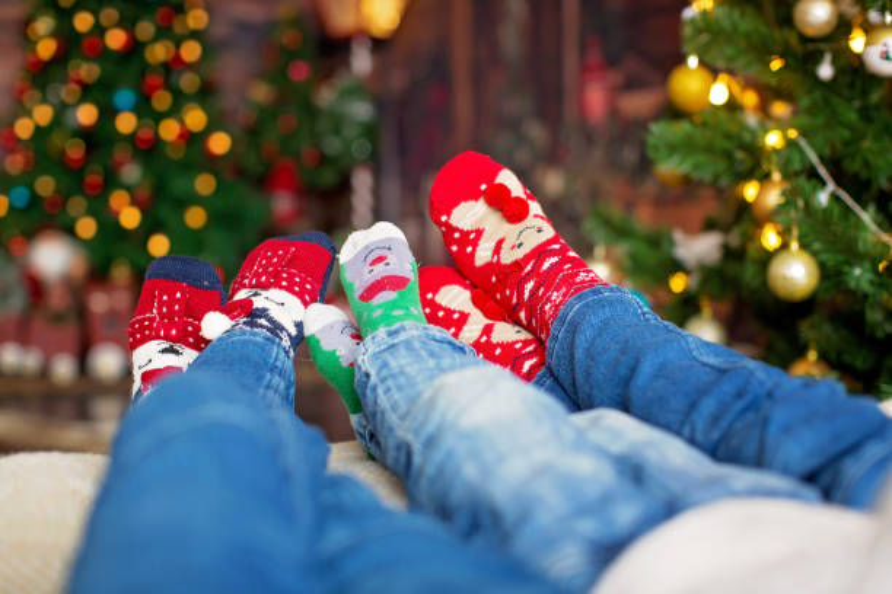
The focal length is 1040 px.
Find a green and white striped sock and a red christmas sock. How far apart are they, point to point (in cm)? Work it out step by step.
Green and white striped sock: at (334, 350), depth ≈ 99.4 cm
Red christmas sock: at (506, 240), depth ≈ 112.7 cm
Offset in the image plane ≈ 20.5 cm
Depth offset = 112.7 − 99.4 = 13.3 cm
Distance = √(offset in the image plane² + depth offset²) = √(20.5² + 13.3²) = 24.4 cm
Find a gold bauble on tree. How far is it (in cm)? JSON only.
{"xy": [793, 274], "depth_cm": 113.5}
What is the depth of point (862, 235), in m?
1.106
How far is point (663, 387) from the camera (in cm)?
80.5
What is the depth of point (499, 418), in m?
0.715
